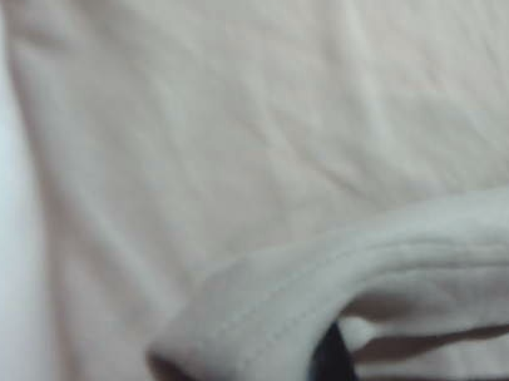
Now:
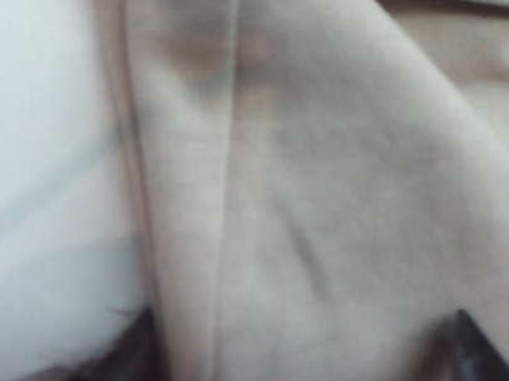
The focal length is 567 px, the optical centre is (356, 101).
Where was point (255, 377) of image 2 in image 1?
out of view
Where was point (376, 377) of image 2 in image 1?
out of view
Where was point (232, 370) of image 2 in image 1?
out of view
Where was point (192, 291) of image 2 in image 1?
out of view
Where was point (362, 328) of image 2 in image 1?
out of view
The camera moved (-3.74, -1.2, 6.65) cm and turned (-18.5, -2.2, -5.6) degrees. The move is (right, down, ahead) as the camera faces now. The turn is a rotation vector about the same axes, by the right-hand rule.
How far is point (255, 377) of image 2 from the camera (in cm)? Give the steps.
Same point in image 1: out of view, so can't triangulate
Depth by eye ≈ 9.6 cm
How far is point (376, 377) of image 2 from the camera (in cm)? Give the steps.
Same point in image 1: out of view, so can't triangulate
Depth by eye ≈ 10.5 cm
